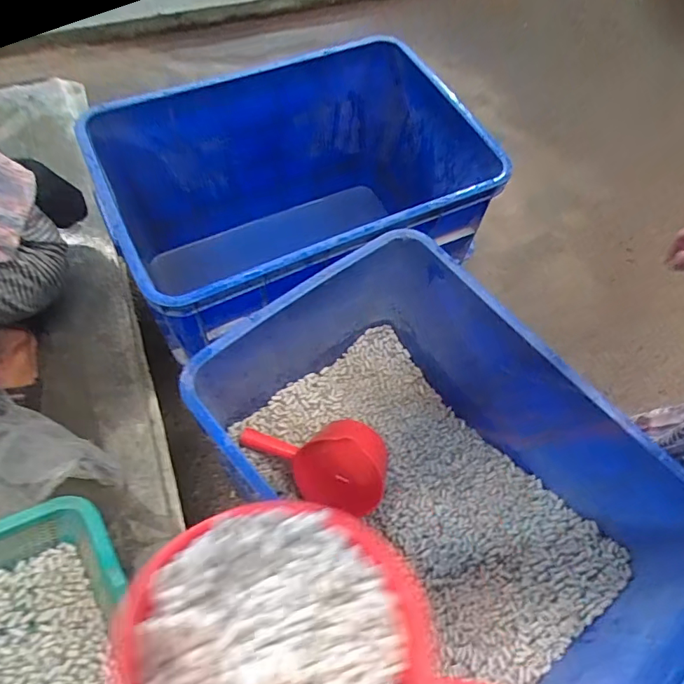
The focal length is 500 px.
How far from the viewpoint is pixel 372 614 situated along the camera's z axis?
33.4 centimetres

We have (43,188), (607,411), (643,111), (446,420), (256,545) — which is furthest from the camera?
(643,111)

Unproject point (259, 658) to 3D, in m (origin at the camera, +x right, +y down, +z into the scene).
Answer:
(-0.053, 0.203, 0.317)

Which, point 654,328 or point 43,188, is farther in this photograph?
point 654,328

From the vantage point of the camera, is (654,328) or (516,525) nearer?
(516,525)

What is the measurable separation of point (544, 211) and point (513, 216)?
0.355 feet

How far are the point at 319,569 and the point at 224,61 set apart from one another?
55.43 inches

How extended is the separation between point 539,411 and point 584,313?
0.555 m

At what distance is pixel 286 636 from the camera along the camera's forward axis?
0.325 m

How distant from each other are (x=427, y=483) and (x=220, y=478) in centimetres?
38.1

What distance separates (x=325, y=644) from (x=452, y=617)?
1.864ft

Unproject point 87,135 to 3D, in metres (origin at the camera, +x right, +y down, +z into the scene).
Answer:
(-0.388, -0.314, 0.754)

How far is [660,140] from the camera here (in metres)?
1.549

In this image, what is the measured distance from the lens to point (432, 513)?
0.855 metres

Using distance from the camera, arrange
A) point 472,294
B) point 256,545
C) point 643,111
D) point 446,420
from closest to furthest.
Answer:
point 256,545, point 472,294, point 446,420, point 643,111

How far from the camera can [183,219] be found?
1.077 metres

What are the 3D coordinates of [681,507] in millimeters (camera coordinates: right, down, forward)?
(428, 209, 624)

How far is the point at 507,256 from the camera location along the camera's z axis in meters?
1.209

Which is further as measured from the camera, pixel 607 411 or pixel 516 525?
pixel 516 525

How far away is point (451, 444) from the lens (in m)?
0.944

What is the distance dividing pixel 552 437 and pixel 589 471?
6.8 cm

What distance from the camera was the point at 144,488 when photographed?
2.539 feet

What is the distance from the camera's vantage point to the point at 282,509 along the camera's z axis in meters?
0.369
